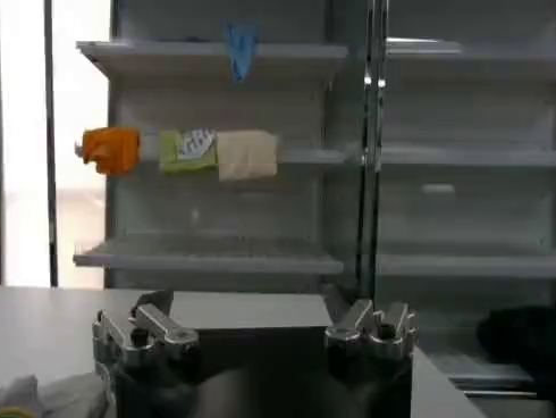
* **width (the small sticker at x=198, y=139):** 11 centimetres.
